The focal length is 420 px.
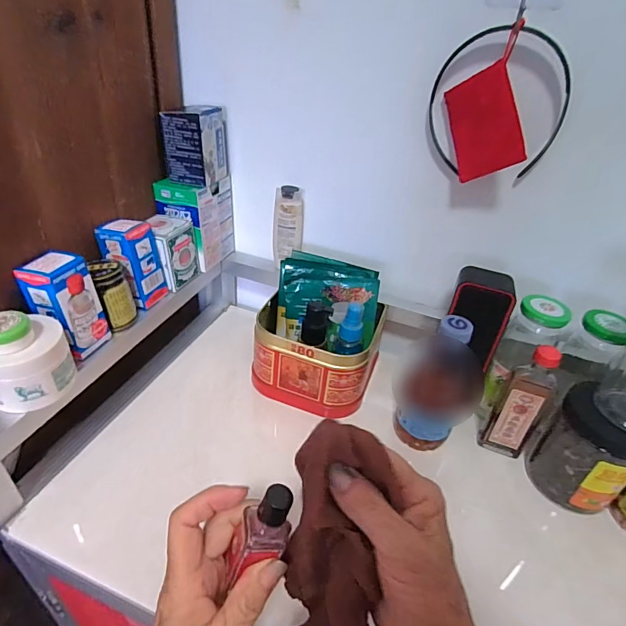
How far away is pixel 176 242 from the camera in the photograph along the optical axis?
50.4cm

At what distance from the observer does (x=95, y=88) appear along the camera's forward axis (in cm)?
40.5

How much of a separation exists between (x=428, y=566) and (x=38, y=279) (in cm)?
37.9

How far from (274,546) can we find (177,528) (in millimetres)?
58

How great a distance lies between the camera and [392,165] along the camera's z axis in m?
0.50

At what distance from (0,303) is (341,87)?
41.0 centimetres

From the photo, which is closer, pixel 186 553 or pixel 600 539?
pixel 186 553

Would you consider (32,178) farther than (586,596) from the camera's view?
No

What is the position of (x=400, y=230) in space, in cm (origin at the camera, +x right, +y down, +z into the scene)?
(11.1, -10.4, 53.1)

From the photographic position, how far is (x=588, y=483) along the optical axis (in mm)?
404

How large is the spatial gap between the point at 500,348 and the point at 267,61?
1.411ft

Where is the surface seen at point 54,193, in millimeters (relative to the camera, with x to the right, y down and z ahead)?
(-243, -112, 394)

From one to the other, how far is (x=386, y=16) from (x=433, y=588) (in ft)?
1.59

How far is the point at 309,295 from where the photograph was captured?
0.52 metres

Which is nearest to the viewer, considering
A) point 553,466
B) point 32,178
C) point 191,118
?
point 32,178

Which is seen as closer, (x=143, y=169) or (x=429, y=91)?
(x=429, y=91)

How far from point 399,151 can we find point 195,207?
9.95 inches

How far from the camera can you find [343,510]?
237mm

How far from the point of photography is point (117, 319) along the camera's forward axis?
1.488 feet

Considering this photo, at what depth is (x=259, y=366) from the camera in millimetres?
513

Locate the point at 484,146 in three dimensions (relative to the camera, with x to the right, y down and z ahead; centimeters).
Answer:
(17.1, -16.5, 41.6)

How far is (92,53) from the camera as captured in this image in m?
0.39

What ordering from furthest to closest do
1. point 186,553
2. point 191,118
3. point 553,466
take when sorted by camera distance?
point 191,118 → point 553,466 → point 186,553
